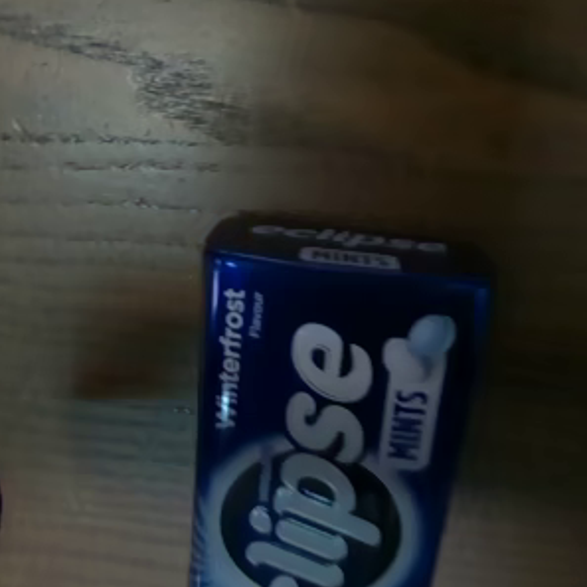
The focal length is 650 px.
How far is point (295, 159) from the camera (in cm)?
10.4
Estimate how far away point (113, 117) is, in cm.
10.4
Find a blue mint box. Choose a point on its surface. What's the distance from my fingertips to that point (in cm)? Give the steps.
Where the fingertips would meet: pixel (314, 454), depth ≈ 9.9 cm
Blue mint box: pixel (340, 416), depth ≈ 8.9 cm
Forward = object depth − fingertip depth = 8.9 − 9.9 = -1.0 cm
Right of the fingertips ≈ 0.4 cm
Down from the fingertips ≈ -0.9 cm
Straight-line distance = √(forward² + right² + down²) = √((-1.0)² + 0.4² + (-0.9)²) = 1.4 cm
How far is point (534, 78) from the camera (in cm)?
9.9
